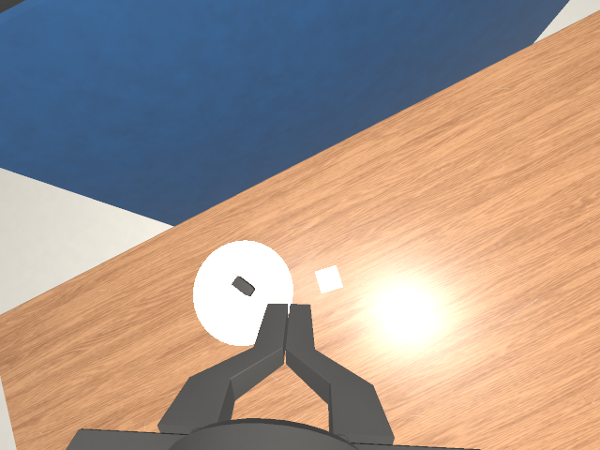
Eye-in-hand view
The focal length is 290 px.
1. How far forward must the end effector still travel before its fingertips draw even with the plug?
A: 45.1 cm
B: 24.0 cm
C: 12.8 cm
B
2. Horizontal alignment with the block requires moving which way, left or right?
A: left
B: right
B
3. how far left right up down to get on the spot at (351, 366)
A: right 6.9 cm, then up 28.6 cm
B: left 6.9 cm, then up 28.6 cm
C: left 6.9 cm, then down 28.6 cm
D: right 6.9 cm, then down 28.6 cm
D
4. The gripper should point straight at the spot at (149, 411). How far must it move in each in-plane direction?
A: left 22.7 cm, then down 36.1 cm
B: left 22.7 cm, then up 36.1 cm
C: right 22.7 cm, then down 36.1 cm
D: right 22.7 cm, then up 36.1 cm
A
5. Do we move right or left to line up with the plug?
A: left
B: right
A
6. Determine whether the plate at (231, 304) is within 67 cm of the end-effector fingertips.
A: No
B: Yes
B
7. distance from fingertips to the spot at (381, 180)?
A: 176.9 cm
B: 17.3 cm
C: 37.6 cm
D: 81.6 cm
C
8. Please tell me the depth of the spot at (149, 411) as seen from the camera.
A: 43.6 cm
B: 23.9 cm
C: 79.5 cm
A
